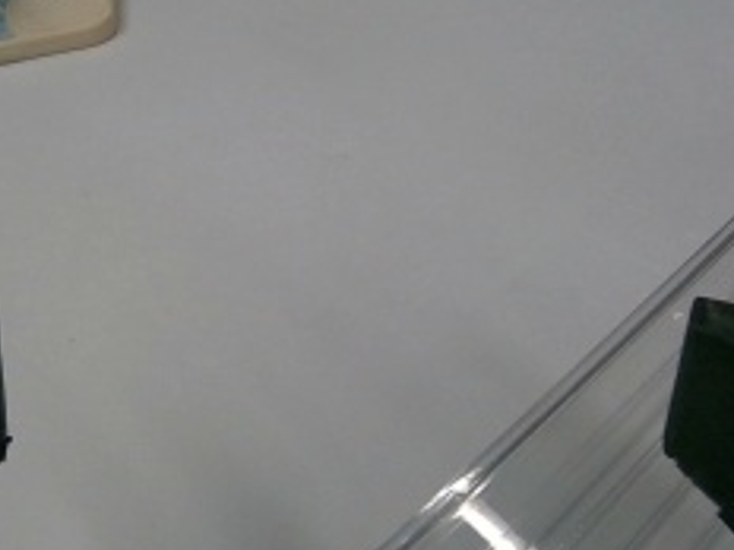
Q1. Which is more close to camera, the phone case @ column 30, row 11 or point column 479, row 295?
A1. point column 479, row 295

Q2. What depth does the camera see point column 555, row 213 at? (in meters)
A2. 0.251

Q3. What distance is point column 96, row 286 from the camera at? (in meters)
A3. 0.236

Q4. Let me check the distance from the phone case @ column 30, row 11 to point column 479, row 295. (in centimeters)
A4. 29.6

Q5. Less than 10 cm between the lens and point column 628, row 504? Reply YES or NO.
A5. NO

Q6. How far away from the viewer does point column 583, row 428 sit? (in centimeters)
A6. 19.7

